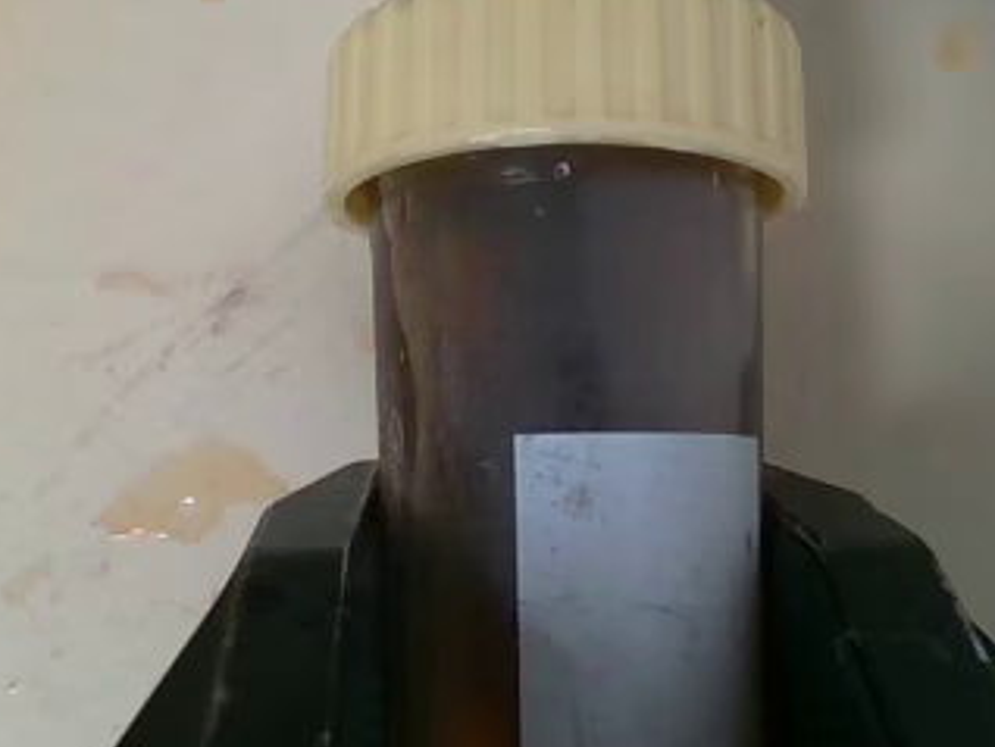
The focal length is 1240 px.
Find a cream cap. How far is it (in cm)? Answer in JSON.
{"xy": [580, 54], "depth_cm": 7.6}
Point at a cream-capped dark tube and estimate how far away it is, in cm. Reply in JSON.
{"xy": [564, 142], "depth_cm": 7.7}
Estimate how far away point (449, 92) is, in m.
0.078
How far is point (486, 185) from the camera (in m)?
0.080
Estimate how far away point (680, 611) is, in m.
0.076
